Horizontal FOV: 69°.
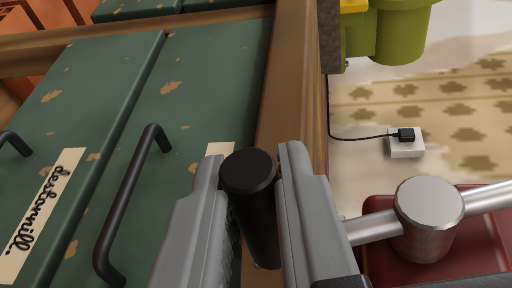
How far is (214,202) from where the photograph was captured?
0.383ft

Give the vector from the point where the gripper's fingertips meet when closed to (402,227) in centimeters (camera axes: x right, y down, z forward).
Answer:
(6.3, 2.2, 1.0)

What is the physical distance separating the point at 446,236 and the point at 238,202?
0.094 metres

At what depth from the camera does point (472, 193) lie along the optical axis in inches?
6.47

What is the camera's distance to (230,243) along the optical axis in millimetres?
128

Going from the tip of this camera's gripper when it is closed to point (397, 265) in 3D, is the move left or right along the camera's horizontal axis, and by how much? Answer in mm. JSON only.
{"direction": "right", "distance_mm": 67}

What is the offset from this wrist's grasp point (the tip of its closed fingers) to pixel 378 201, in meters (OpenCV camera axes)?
(0.066, 0.017, 0.050)

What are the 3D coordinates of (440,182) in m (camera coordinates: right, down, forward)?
(0.081, 0.017, 0.164)

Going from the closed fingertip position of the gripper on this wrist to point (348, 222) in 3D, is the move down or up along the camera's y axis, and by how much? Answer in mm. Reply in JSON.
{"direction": "down", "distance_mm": 21}

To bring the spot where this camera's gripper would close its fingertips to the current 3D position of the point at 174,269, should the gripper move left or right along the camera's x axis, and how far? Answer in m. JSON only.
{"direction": "left", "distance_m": 0.020}

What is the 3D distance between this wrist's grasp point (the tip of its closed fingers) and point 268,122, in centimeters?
14.6

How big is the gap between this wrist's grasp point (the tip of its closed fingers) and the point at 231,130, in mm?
183

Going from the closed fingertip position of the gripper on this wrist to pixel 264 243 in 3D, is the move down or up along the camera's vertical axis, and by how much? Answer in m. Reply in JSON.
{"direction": "down", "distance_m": 0.024}

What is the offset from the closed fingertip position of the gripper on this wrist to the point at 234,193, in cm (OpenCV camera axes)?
(-0.7, 0.2, -3.3)

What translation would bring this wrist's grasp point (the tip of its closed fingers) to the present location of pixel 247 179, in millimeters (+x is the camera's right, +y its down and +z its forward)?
(-3, -2, -32)

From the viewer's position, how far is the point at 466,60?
1.180m

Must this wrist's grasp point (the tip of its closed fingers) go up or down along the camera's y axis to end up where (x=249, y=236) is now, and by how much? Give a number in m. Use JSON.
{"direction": "down", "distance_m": 0.021}

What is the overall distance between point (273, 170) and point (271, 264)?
2.14 inches

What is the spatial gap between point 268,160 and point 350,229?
0.063m

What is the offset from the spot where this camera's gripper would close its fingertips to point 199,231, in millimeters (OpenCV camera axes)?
(-16, 11, -48)
